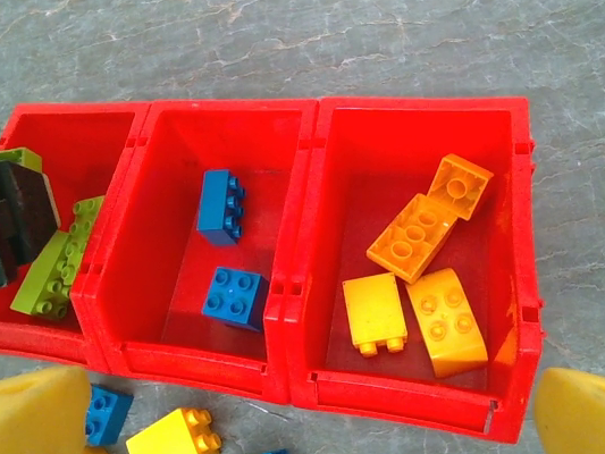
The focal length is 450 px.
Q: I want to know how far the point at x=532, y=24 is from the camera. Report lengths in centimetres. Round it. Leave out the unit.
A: 36
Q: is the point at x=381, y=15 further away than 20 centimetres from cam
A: yes
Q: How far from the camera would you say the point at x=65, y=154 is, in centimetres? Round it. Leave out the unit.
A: 36
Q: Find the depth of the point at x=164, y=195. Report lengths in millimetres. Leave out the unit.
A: 317
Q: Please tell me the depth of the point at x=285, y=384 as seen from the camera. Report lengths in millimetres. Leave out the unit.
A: 247
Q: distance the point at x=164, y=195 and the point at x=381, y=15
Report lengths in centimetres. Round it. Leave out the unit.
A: 25
